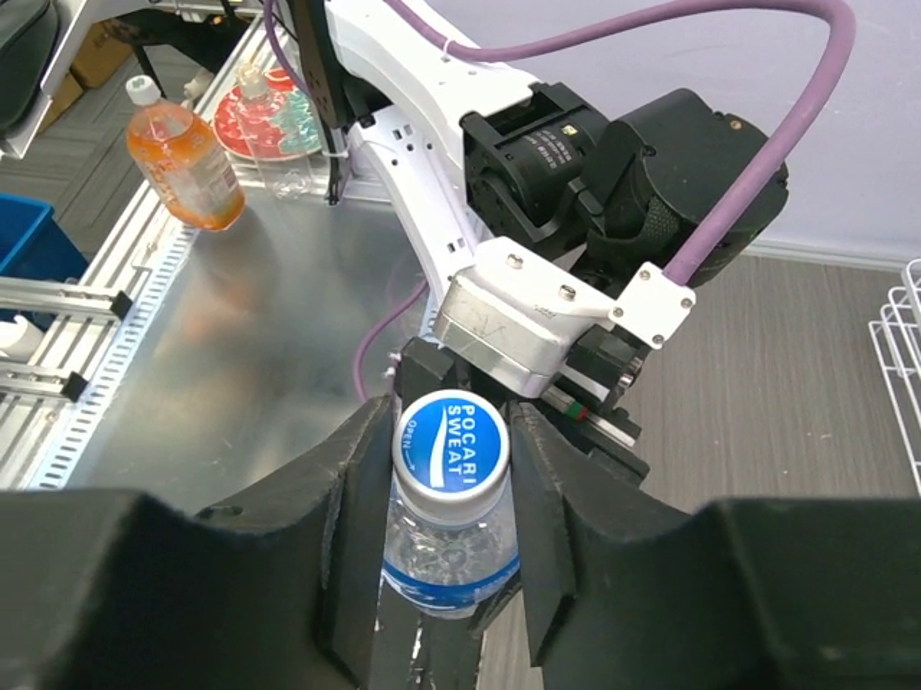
direction to move the cap at x=452, y=434 to reach the bottle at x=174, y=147, left or right: left
The vertical direction in the picture that takes the bottle to the cap at x=452, y=434 is down.
Pushing the bottle to the cap at x=452, y=434 moves it, in depth from the camera, closer
